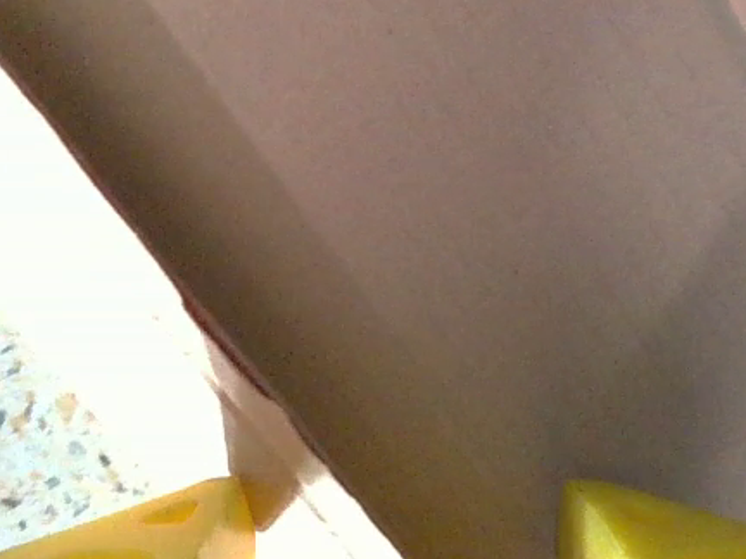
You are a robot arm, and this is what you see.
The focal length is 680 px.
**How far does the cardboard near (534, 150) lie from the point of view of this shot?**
around 84 millimeters

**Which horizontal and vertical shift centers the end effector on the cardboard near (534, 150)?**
16 millimeters to the right / 48 millimeters up

